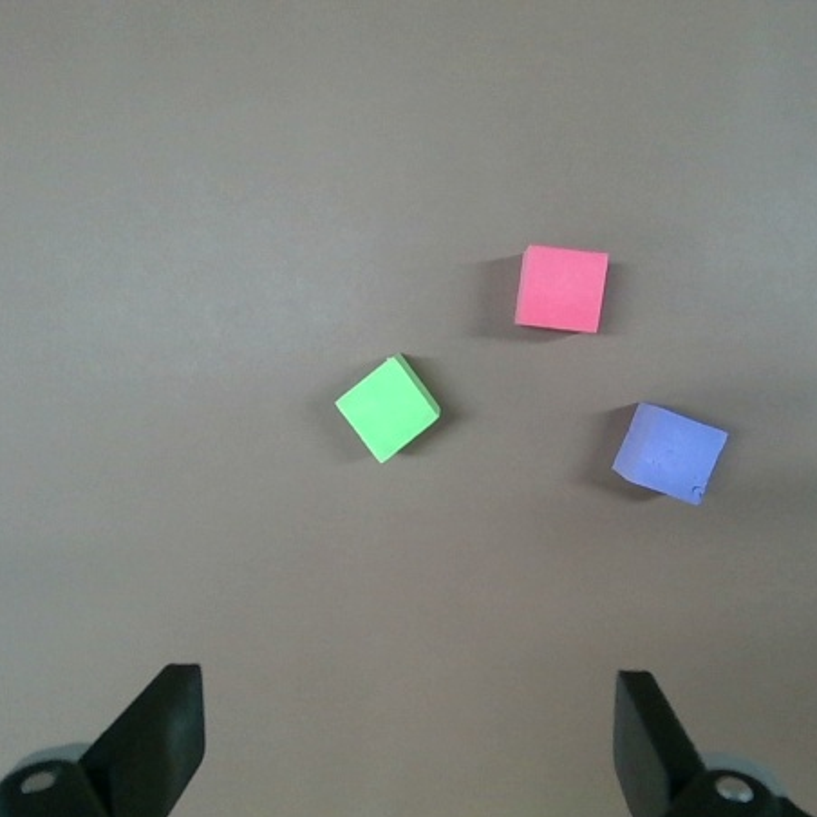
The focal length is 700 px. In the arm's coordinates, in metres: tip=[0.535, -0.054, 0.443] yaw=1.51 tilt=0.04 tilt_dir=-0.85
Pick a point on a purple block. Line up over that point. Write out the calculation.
Purple block: pixel (667, 456)
Where the gripper would land: (457, 453)
Error right in the picture ≈ 0.165 m
Error up in the picture ≈ 0.003 m
Picture right, in the arm's axes = (cos(yaw), sin(yaw)) = (cos(1.51), sin(1.51)) = (0.061, 0.998)
Picture up, in the arm's axes = (-sin(yaw), cos(yaw)) = (-0.998, 0.061)
Move = error right * picture right + error up * picture up = 0.165 * (0.061, 0.998) + 0.003 * (-0.998, 0.061) = (0.007, 0.165) m
Goal = tip + move = (0.535, -0.054) + (0.007, 0.165) = (0.542, 0.111) m
Length of the move = sqrt(0.007^2 + 0.165^2) = 0.165 m
Lined up before the move (within 0.02 m)? 0.165 >= 0.02, so no
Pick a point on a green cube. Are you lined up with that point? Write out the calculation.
Green cube: pixel (389, 405)
Where the gripper would land: (457, 453)
Error right in the picture ≈ -0.051 m
Error up in the picture ≈ 0.046 m
Picture right, in the arm's axes = (cos(yaw), sin(yaw)) = (cos(1.51), sin(1.51)) = (0.061, 0.998)
Picture up, in the arm's axes = (-sin(yaw), cos(yaw)) = (-0.998, 0.061)
Move = error right * picture right + error up * picture up = -0.051 * (0.061, 0.998) + 0.046 * (-0.998, 0.061) = (-0.049, -0.048) m
Goal = tip + move = (0.535, -0.054) + (-0.049, -0.048) = (0.486, -0.102) m
Length of the move = sqrt((-0.049)^2 + (-0.048)^2) = 0.069 m
Lined up (within 0.02 m)? 0.069 >= 0.02, so no
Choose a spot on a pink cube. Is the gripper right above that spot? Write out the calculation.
Pink cube: pixel (563, 281)
Where the gripper would land: (457, 453)
Error right in the picture ≈ 0.084 m
Error up in the picture ≈ 0.138 m
Picture right, in the arm's axes = (cos(yaw), sin(yaw)) = (cos(1.51), sin(1.51)) = (0.061, 0.998)
Picture up, in the arm's axes = (-sin(yaw), cos(yaw)) = (-0.998, 0.061)
Move = error right * picture right + error up * picture up = 0.084 * (0.061, 0.998) + 0.138 * (-0.998, 0.061) = (-0.133, 0.092) m
Goal = tip + move = (0.535, -0.054) + (-0.133, 0.092) = (0.402, 0.038) m
Length of the move = sqrt((-0.133)^2 + 0.092^2) = 0.162 m
Lined up (within 0.02 m)? 0.162 >= 0.02, so no
